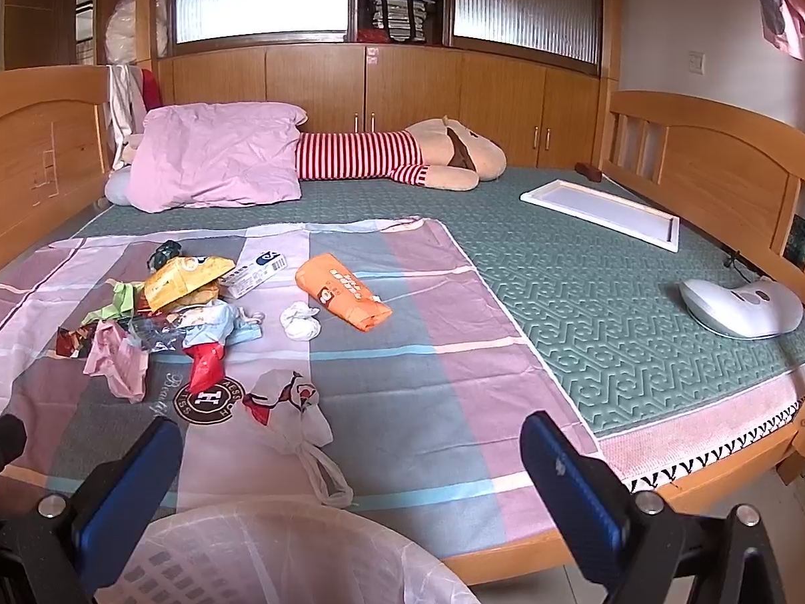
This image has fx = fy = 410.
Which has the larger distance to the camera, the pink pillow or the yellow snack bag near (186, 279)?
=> The pink pillow
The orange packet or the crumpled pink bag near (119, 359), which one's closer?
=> The crumpled pink bag
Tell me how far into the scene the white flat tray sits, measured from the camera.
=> Approx. 107.0 cm
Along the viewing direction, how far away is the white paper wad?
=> Approx. 51.7 cm
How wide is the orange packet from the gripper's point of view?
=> Approx. 6.6 cm
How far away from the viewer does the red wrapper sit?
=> Approx. 44.4 cm
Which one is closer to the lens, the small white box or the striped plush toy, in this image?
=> The small white box
